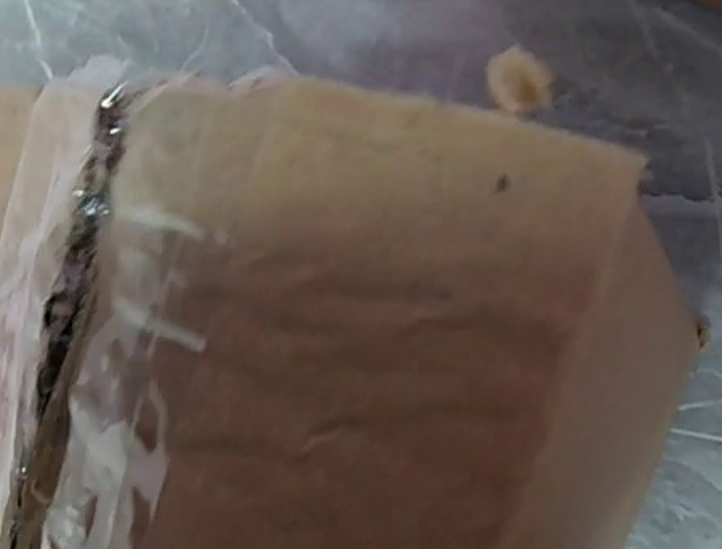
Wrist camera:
Could you estimate how far the spot at pixel (508, 546) is from the camera? Use a full sentence. -> The spot at pixel (508, 546) lies at roughly 6.1 cm from the camera.
Calculate the distance from the spot at pixel (180, 437) to the spot at pixel (444, 74). Use a full sentence. -> A straight line from the spot at pixel (180, 437) to the spot at pixel (444, 74) would be 21.6 cm long.
Tell me how far into the scene the spot at pixel (444, 74) sits, measured from the camera. Use a full sentence. -> The spot at pixel (444, 74) is at a depth of 26.0 cm.
Can you estimate how far the spot at pixel (82, 156) is from the spot at pixel (224, 132)? Use a full sentence. -> The real-world distance between the spot at pixel (224, 132) and the spot at pixel (82, 156) is approximately 3.0 cm.
